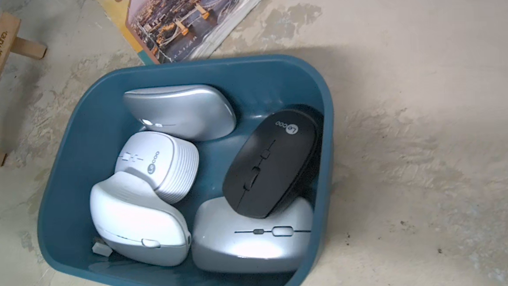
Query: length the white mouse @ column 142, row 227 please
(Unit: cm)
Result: Roughly 10.0 cm at its longest.
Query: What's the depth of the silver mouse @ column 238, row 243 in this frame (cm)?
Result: I'd say 22.5 cm.
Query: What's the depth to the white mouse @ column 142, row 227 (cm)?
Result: About 24.2 cm.
